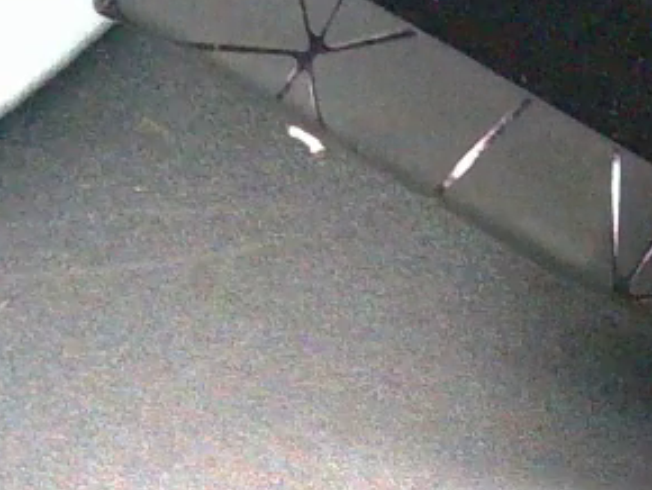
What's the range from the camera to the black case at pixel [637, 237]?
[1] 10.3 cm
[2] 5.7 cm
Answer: [1]
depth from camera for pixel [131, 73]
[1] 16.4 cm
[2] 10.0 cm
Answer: [1]
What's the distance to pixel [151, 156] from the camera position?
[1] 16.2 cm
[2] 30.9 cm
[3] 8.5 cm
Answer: [1]
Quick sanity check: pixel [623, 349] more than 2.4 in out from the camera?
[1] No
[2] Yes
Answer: [2]
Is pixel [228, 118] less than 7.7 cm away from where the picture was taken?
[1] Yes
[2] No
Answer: [2]
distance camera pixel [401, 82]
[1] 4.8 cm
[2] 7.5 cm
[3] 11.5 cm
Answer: [3]
